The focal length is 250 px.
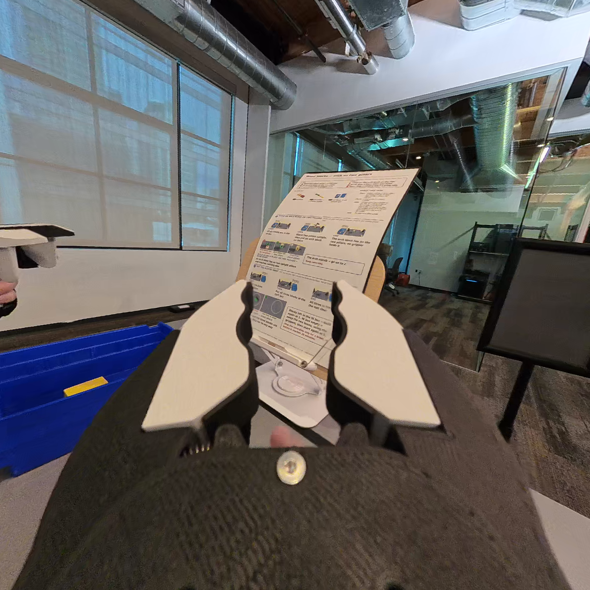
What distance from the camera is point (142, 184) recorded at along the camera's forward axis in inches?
107.61

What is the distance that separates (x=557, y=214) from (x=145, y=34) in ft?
17.008

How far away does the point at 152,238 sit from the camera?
9.572 ft

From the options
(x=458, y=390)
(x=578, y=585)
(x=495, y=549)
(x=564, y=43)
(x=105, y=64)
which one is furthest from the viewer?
(x=105, y=64)

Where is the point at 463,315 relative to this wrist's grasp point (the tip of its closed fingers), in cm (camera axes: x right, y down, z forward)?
(303.7, 37.4, 430.5)

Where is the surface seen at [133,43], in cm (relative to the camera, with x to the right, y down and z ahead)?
(-158.7, -247.0, 243.3)

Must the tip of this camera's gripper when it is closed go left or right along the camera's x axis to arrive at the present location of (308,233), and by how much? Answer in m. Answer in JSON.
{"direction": "right", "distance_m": 0.029}

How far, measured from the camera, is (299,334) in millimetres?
461

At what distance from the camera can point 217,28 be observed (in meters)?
2.212

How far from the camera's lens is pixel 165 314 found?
117.44 inches

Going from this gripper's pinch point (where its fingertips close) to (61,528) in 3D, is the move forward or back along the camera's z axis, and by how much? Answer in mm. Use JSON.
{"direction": "back", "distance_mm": 100}

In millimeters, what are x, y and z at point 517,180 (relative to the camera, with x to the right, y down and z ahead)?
(4390, -2248, 4875)

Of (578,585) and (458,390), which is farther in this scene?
(578,585)

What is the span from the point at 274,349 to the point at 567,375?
11.336ft

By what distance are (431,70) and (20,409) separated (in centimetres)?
327.1

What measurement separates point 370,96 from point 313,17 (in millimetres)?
1249

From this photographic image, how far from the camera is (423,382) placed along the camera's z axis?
0.238 ft

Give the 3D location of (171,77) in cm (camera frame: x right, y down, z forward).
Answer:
(-137.2, -240.9, 273.9)

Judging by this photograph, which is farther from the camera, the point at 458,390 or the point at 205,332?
the point at 205,332

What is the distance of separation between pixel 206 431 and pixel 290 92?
12.578 ft

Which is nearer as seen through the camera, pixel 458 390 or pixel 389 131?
pixel 458 390

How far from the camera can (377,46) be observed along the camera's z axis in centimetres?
242.2

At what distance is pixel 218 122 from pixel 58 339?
9.994 ft

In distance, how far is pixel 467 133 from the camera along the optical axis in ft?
13.123

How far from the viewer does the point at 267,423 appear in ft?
1.545

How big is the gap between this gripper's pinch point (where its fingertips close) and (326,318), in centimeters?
30.4

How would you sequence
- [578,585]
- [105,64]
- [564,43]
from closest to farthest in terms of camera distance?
1. [578,585]
2. [564,43]
3. [105,64]
